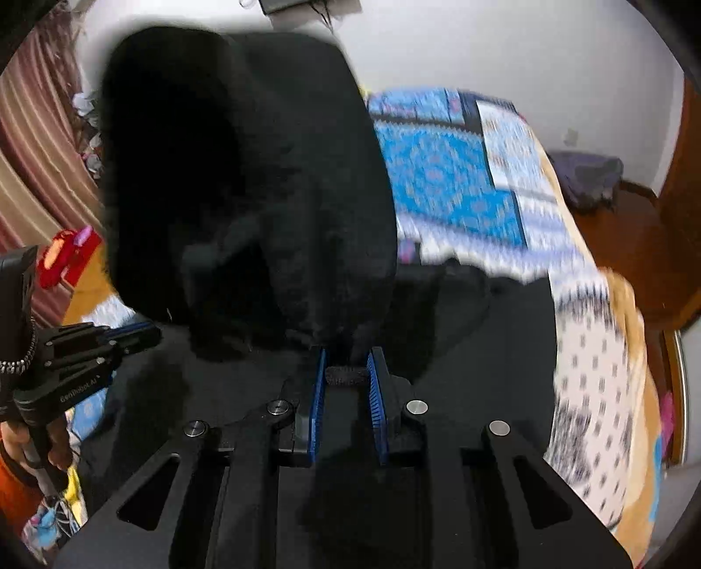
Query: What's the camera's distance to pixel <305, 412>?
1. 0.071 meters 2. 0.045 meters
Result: 1
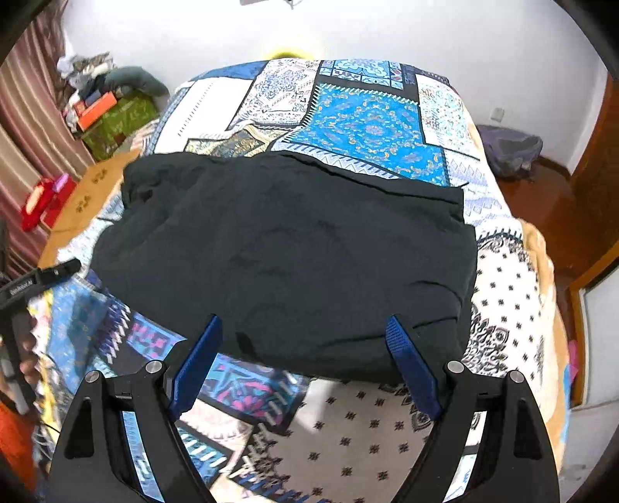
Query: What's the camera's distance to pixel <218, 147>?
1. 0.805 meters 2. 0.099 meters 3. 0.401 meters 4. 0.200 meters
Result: 3
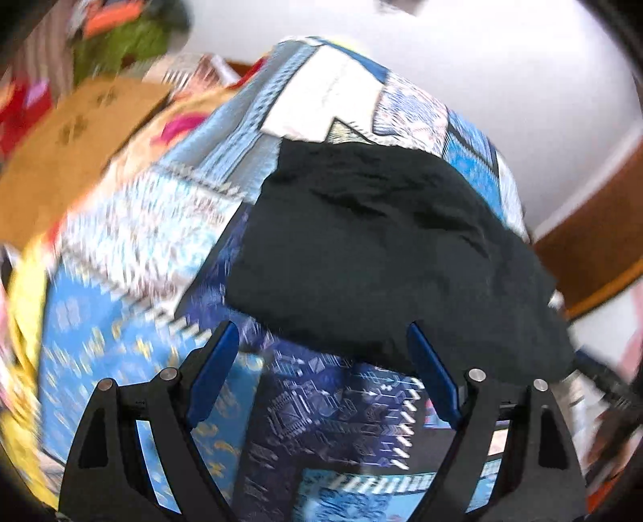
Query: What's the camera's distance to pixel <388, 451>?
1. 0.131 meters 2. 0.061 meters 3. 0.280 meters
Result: 1
